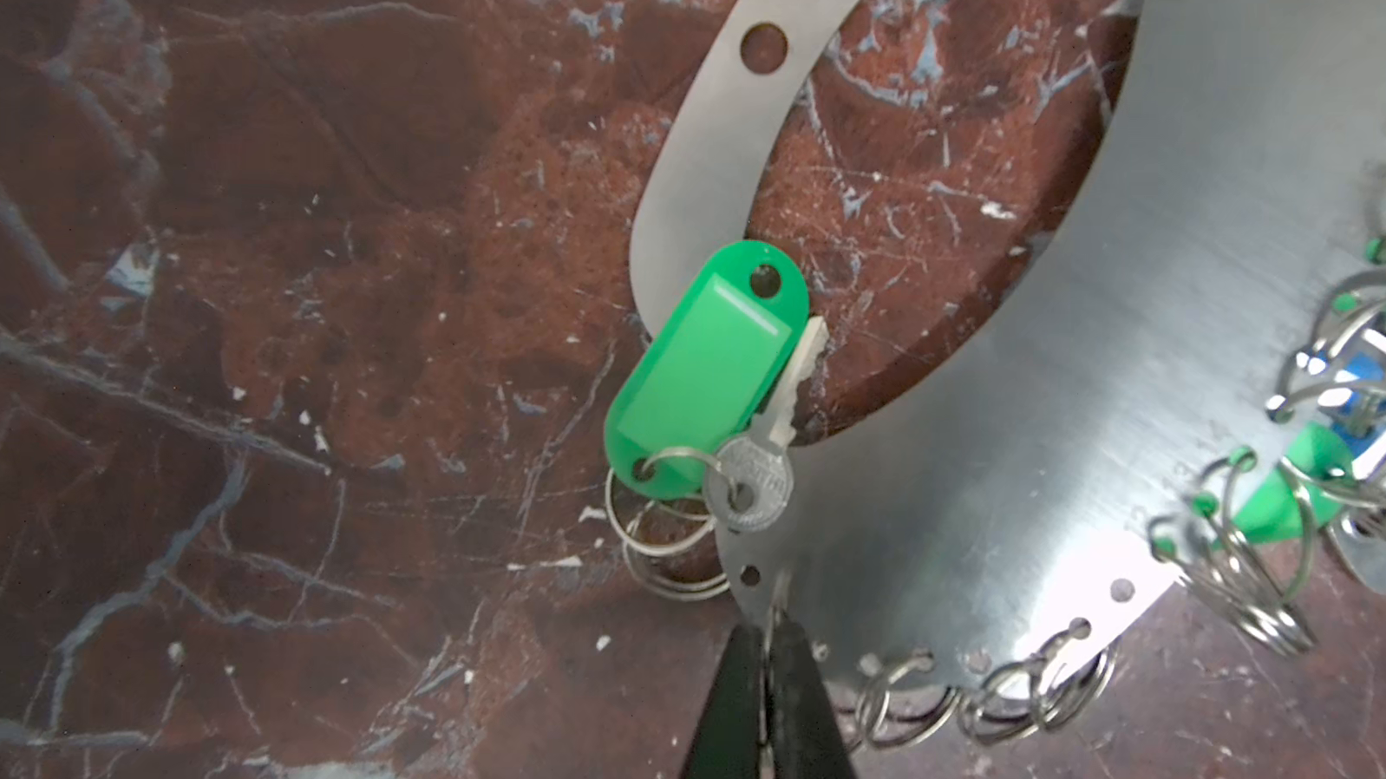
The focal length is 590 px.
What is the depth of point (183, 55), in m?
0.120
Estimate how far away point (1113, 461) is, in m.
0.103
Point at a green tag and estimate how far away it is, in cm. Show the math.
Pixel: (702, 378)
Opposite edges: (629, 486), (785, 255)
Span in pixels = sqrt((785 - 629)^2 + (486 - 255)^2) = 279 px
Actual span ≈ 5.0 cm
Distance from the camera = focal length * actual span / span in pixels = 590 * 5.0 / 279 = 10.6 cm
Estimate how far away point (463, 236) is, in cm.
11.8
